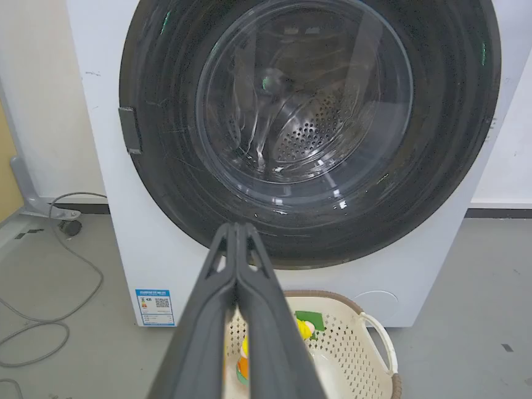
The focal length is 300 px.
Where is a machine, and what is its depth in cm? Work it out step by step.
Position in the image: (296, 116)
Edge pixels: (100, 163), (485, 163)
Span in the image = 485 - 100 = 385 px
Physical span: about 60.5 cm
Distance = focal length * physical span / span in the image = 300 * 60.5 / 385 = 47.1 cm
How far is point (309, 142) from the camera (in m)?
0.497
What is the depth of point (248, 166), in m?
0.516
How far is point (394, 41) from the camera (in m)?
0.390
